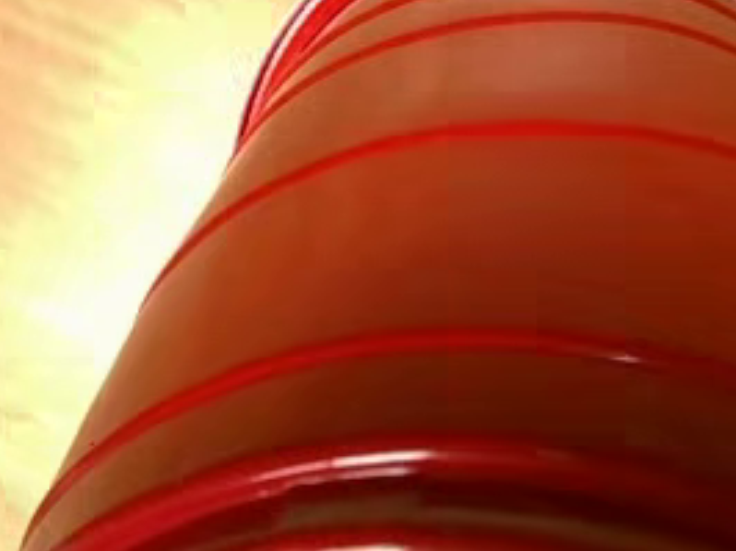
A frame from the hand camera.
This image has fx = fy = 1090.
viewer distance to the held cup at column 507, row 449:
2 inches
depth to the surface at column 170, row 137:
10 inches
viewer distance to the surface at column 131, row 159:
10 inches
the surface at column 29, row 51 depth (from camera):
10 inches
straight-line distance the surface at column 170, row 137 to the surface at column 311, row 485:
8 inches
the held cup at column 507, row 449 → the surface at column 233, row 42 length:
8 inches
